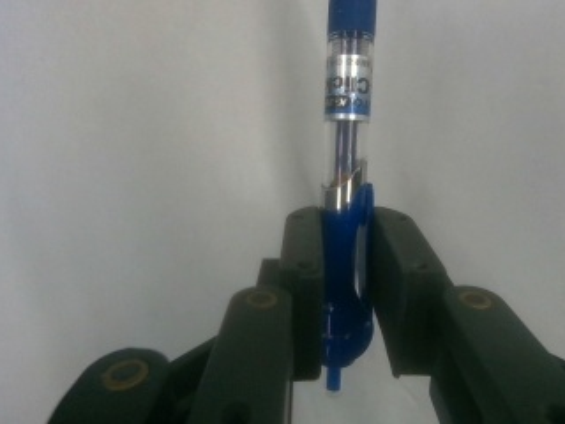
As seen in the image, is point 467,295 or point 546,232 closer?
point 467,295

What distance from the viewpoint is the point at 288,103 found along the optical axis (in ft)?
0.48

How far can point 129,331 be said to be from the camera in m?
0.14

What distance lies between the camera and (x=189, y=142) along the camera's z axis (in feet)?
0.48

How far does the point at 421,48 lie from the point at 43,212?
0.15 m

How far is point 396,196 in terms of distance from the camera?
141 mm

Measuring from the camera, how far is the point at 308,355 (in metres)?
0.07

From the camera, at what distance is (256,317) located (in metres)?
0.07

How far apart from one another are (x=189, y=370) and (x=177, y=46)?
127mm

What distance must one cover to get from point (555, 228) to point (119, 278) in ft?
0.53

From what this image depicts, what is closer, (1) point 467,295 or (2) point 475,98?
(1) point 467,295

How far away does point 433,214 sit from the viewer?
5.49 inches

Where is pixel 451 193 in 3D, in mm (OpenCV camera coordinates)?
(63, -7, 140)

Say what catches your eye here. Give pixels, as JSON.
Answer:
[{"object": "blue pen", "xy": [346, 90]}]

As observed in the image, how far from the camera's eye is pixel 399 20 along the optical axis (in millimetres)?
147

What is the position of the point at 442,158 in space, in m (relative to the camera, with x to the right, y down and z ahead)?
(0.061, -0.020, 0.141)

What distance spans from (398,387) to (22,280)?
0.461 ft
